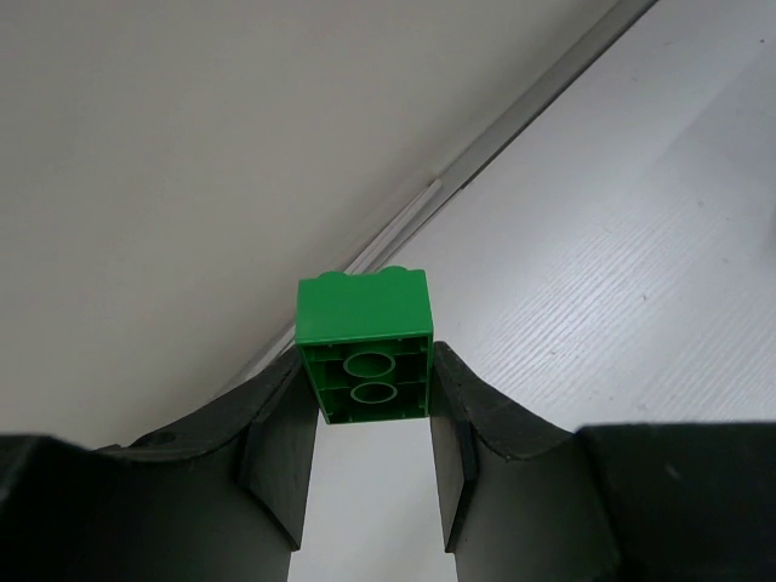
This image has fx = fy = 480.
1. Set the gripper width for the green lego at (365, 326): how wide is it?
roughly 0.031 metres
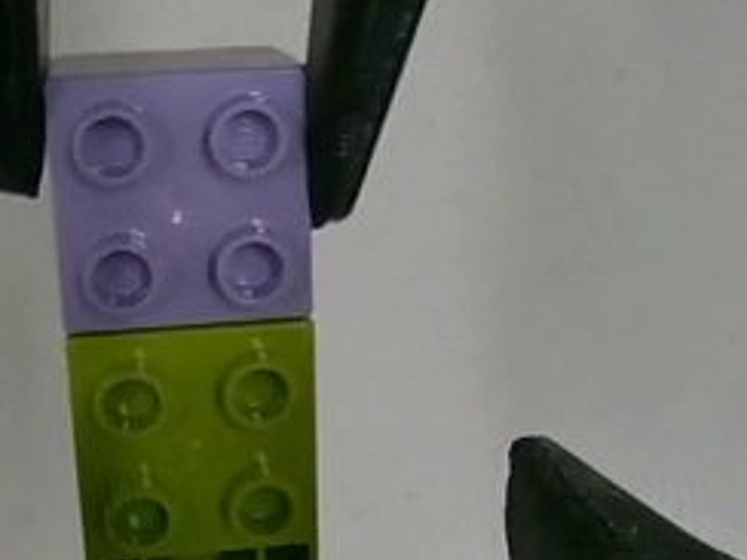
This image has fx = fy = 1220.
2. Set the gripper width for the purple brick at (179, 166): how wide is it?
roughly 0.030 metres
